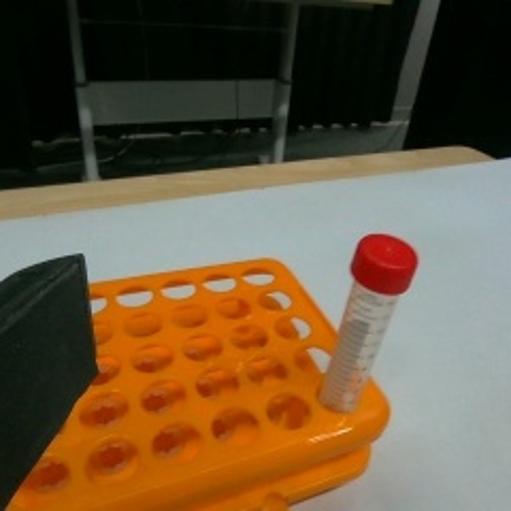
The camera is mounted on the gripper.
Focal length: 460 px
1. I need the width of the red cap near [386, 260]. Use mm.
about 19 millimetres
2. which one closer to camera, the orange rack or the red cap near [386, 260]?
the red cap
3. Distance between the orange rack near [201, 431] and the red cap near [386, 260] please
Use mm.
about 93 millimetres
